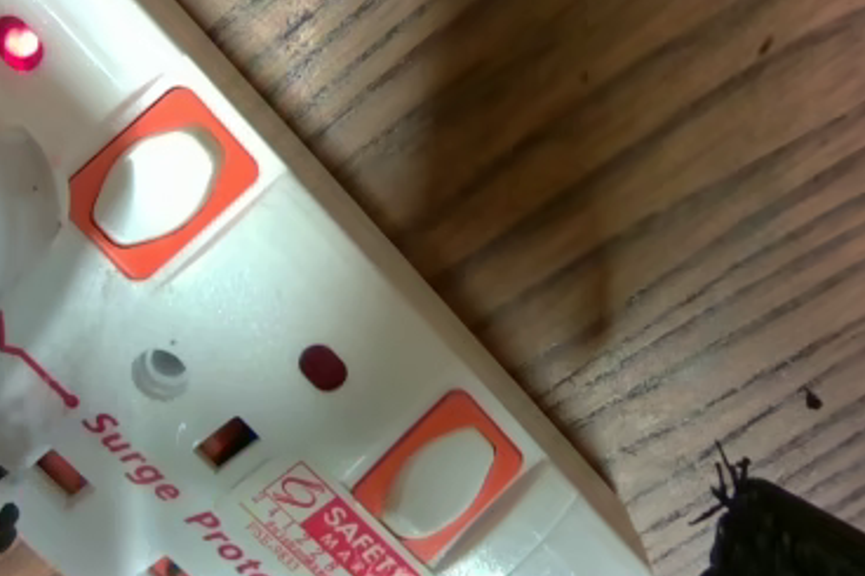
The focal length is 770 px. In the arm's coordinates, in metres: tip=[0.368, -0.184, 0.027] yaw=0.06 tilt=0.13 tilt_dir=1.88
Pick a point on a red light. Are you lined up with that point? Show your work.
Red light: pixel (15, 38)
Spot straight below the gripper: (356, 475)
Gap right in the image: about -0.041 m
Gap up in the image: about 0.057 m
Image right, in the arm's axes = (cos(yaw), sin(yaw)) = (cos(0.06), sin(0.06)) = (0.998, 0.060)
Image up, in the arm's axes = (-sin(yaw), cos(yaw)) = (-0.060, 0.998)
Move = gap right * image right + gap up * image up = -0.041 * (0.998, 0.060) + 0.057 * (-0.060, 0.998) = (-0.044, 0.054) m
Target = tip + move = (0.368, -0.184) + (-0.044, 0.054) = (0.324, -0.130) m
Distance to move = sqrt((-0.044)^2 + 0.054^2) = 0.070 m
Lined up (within 0.02 m)? 0.070 >= 0.02, so no
